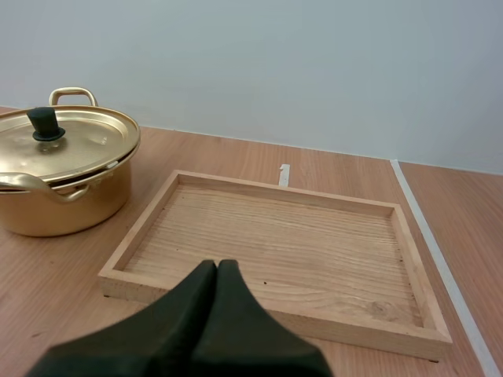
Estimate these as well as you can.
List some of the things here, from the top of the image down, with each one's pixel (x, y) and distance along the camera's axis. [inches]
- gold pot lid: [54, 144]; 11.3 in
- gold pot: [64, 170]; 10.2 in
- wooden tray: [335, 268]; 10.8 in

